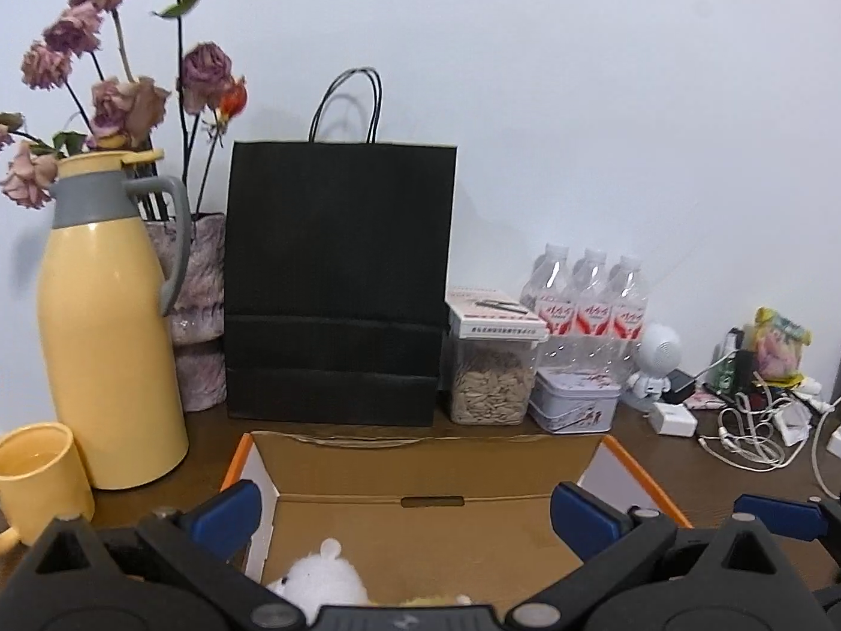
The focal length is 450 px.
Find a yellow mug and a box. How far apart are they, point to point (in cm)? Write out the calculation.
Yellow mug: at (62, 495), depth ≈ 27.8 cm
Box: at (494, 334), depth ≈ 46.1 cm
Gap in the image plane ≈ 40.4 cm
Depth gap = 46.1 − 27.8 = 18.3 cm
Total distance = √(gap in the image plane² + depth gap²) = √(40.4² + 18.3²) = 44.4 cm
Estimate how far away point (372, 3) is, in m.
0.440
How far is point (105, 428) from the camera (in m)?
0.338
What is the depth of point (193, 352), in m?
0.497
